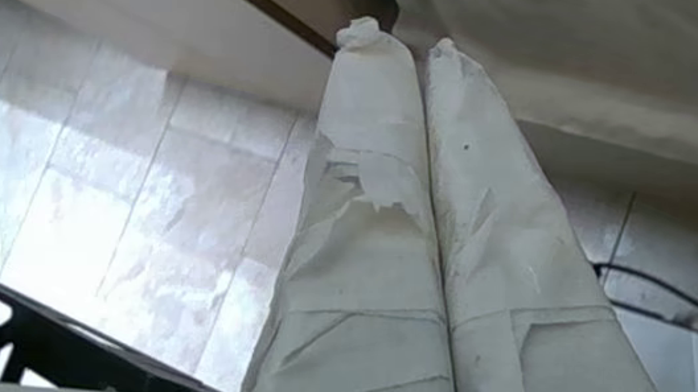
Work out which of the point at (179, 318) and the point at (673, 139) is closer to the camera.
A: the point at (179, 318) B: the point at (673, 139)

B

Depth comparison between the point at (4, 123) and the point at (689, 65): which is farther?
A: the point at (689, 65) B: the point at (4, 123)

B

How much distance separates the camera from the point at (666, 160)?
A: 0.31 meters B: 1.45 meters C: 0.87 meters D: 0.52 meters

C

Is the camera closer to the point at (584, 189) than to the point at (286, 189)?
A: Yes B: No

A

